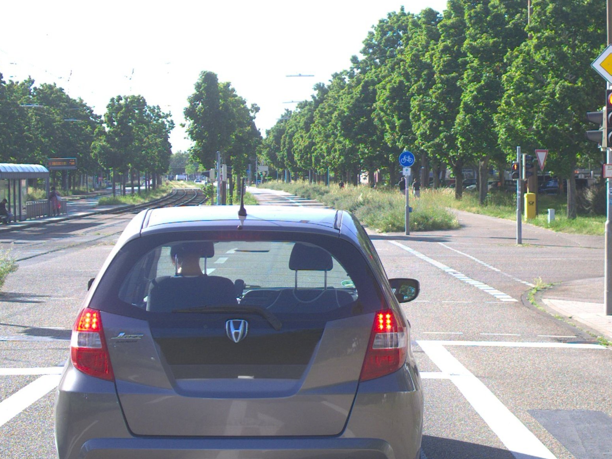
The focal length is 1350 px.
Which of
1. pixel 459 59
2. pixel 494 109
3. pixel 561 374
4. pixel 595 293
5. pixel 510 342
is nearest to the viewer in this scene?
pixel 561 374

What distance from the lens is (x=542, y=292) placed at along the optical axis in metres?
23.7

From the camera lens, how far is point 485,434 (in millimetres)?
9255

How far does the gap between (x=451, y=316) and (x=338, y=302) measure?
12.0m

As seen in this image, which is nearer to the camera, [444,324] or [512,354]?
[512,354]

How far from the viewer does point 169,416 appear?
5679 mm

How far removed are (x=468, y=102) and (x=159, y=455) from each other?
70.5 m

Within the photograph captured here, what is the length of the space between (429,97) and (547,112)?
2330 centimetres

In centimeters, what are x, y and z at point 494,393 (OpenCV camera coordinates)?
(158, 137, 1125)

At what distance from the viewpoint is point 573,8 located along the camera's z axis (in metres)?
53.3

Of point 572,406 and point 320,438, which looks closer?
point 320,438

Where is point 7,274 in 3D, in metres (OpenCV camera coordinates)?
(-5.07, 0.76, 22.93)

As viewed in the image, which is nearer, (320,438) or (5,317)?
(320,438)

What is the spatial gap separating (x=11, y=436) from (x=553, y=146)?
155ft

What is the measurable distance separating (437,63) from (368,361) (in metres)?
73.9

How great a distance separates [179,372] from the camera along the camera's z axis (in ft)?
18.8

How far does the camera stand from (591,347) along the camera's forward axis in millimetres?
15222

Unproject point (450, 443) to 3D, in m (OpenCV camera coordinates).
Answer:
(0.95, 1.39, 8.83)

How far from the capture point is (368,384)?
5773 millimetres

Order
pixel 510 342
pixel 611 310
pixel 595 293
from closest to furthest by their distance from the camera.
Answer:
1. pixel 510 342
2. pixel 611 310
3. pixel 595 293

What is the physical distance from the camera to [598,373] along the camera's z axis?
42.0 feet

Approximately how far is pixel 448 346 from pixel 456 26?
209ft

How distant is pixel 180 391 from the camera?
18.9 feet
